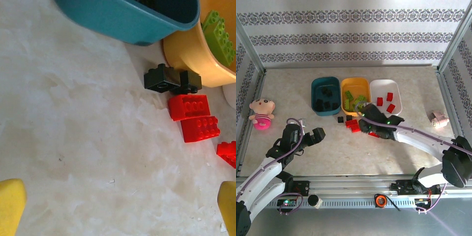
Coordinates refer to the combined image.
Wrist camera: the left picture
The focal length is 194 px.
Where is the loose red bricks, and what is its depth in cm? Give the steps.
Location: (188, 106)
Edge pixels: (186, 94), (190, 117)
Apparent size = sqrt((190 - 186)**2 + (117 - 94)**2) = 23 px
Physical size ~ 3.1 cm
Depth = focal length * physical size / apparent size = 194 * 3.1 / 23 = 26.1 cm
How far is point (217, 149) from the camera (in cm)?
31.9
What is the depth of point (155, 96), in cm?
25.1
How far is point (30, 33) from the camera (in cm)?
16.9
